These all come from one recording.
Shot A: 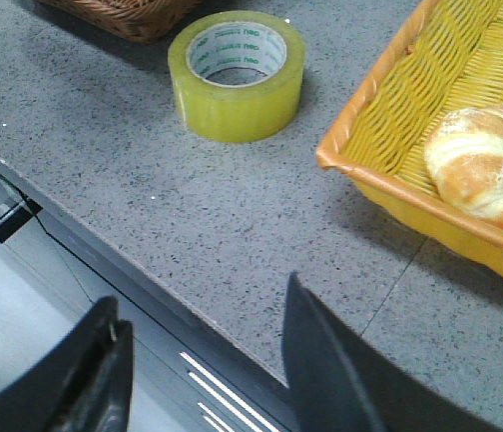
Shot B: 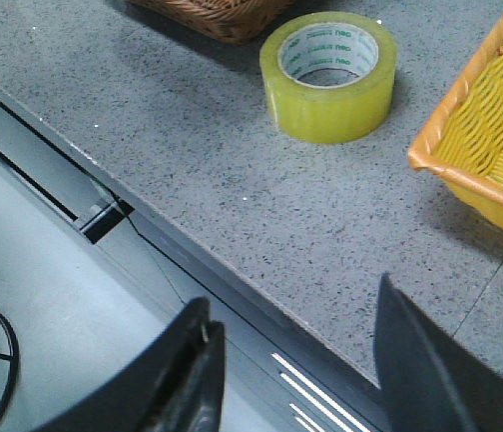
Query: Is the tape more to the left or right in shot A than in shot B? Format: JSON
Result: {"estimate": "left"}
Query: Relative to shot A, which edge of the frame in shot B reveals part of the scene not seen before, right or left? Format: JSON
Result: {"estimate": "left"}
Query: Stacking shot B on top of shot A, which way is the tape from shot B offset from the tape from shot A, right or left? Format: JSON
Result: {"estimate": "right"}
